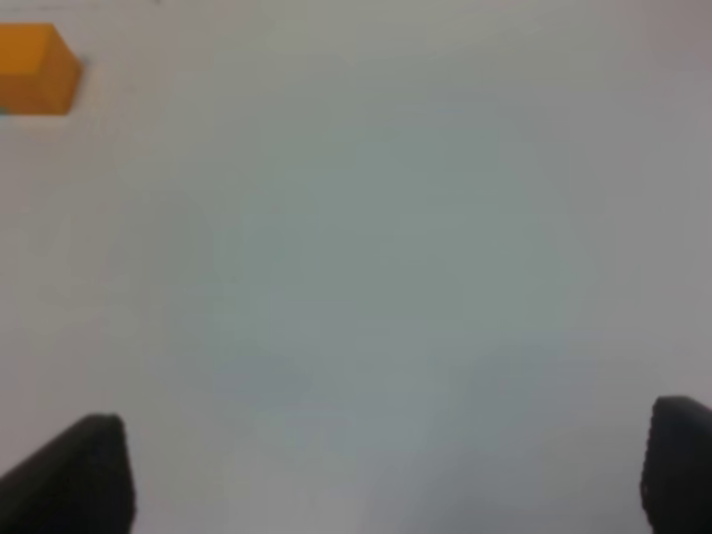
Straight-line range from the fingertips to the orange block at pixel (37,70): 35.8 cm.
